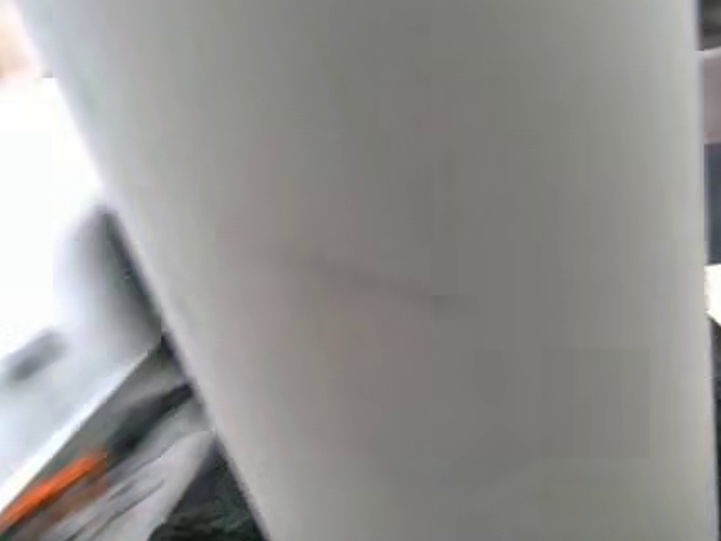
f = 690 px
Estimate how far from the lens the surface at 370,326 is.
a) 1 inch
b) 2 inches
b
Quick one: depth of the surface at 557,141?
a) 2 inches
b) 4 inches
a
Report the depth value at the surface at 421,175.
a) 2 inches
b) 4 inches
a
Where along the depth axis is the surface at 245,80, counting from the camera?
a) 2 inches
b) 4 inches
a
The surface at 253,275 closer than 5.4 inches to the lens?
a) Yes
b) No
a
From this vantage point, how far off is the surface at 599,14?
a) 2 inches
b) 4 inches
a
